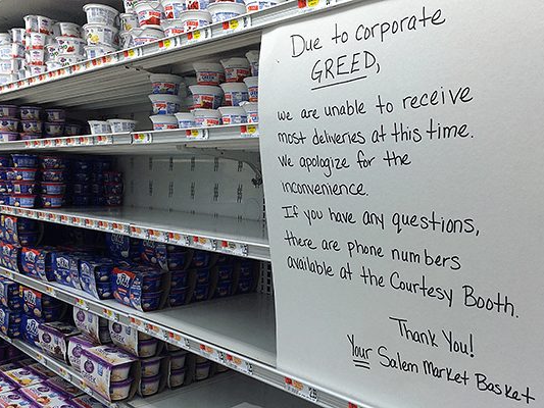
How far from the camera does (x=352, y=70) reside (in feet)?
3.30

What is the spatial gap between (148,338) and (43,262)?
854mm

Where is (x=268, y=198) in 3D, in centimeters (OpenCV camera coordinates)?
(-1, -1, 122)

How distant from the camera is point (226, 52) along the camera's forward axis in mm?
1563

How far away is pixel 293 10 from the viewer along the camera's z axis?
112 cm

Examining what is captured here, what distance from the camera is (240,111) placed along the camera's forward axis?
1448 mm

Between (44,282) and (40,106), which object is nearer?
(44,282)

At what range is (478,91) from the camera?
0.82 metres

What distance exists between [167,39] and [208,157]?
85cm

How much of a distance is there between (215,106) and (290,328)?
0.79m

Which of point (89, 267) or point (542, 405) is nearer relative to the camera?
point (542, 405)

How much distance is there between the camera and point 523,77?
765 millimetres

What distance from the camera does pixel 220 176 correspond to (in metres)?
2.23

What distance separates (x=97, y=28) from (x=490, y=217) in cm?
185

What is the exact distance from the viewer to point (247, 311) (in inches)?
72.6

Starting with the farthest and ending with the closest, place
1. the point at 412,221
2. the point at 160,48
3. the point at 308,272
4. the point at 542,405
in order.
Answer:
the point at 160,48, the point at 308,272, the point at 412,221, the point at 542,405

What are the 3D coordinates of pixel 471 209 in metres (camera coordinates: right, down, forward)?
(0.35, 0.01, 0.84)

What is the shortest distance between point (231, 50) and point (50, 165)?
1.52 m

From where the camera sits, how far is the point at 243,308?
6.20 feet

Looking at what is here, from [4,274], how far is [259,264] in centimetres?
155

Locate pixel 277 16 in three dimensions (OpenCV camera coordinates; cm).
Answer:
(1, -45, 116)

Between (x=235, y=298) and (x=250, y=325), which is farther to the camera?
(x=235, y=298)

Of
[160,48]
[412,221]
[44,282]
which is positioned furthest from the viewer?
[44,282]
